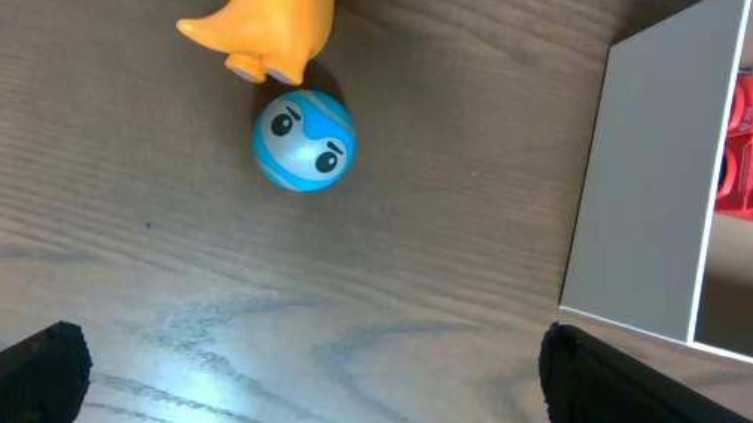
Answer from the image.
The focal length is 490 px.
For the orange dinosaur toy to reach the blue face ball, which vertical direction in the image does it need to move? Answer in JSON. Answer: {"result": "down"}
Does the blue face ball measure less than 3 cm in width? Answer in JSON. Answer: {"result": false}
